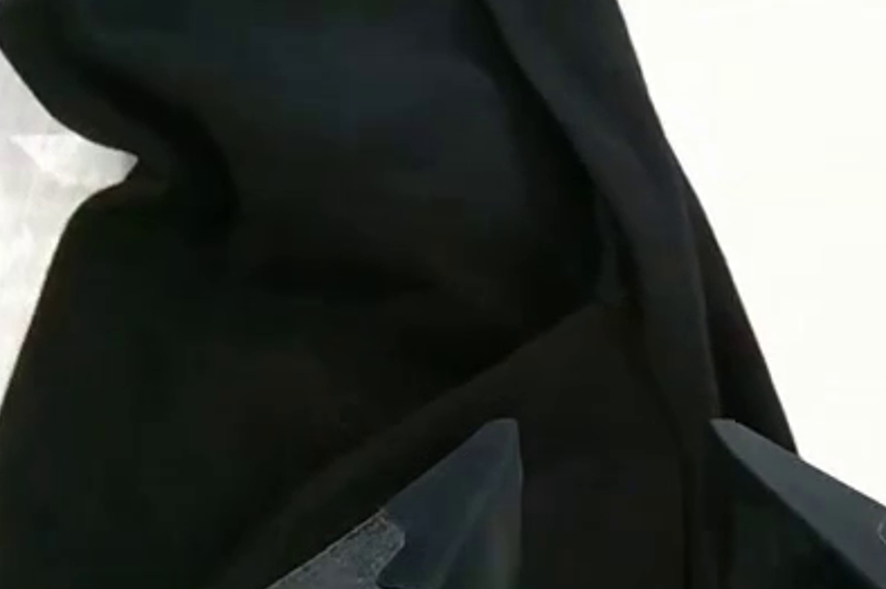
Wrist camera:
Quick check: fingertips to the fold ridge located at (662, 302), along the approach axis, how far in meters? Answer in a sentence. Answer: The remaining forward travel before the fingers are even with the fold ridge located at (662, 302) is 0.087 m.
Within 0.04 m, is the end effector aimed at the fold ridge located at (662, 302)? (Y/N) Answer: Y
